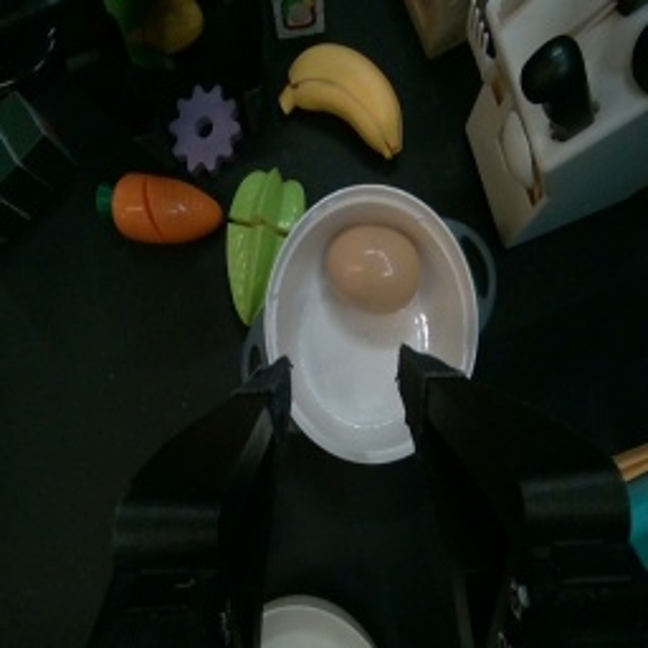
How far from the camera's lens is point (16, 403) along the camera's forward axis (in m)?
0.262

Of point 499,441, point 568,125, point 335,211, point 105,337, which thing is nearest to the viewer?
point 499,441

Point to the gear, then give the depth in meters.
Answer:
(203,120), 0.277 meters

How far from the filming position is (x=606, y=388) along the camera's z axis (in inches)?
9.58

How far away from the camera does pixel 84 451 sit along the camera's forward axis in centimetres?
25.5

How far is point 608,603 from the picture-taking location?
2.54 inches

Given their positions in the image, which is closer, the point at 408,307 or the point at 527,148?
the point at 527,148

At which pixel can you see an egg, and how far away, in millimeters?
[370,259], 233 millimeters

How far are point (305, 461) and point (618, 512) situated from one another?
194mm

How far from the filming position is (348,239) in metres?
0.235

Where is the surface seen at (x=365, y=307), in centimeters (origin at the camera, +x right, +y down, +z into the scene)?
(2.4, -0.7, 24.3)

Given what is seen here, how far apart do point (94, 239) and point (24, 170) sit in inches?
1.95

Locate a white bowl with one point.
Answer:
(406, 342)

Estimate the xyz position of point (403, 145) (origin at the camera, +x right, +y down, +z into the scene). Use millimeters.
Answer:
(54, -91, 274)

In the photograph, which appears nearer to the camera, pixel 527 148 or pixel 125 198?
pixel 527 148

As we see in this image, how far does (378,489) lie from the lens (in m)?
0.244

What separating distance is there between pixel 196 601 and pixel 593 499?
0.234ft

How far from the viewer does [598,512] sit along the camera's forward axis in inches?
2.78

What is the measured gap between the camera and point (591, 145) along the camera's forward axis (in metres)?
0.158
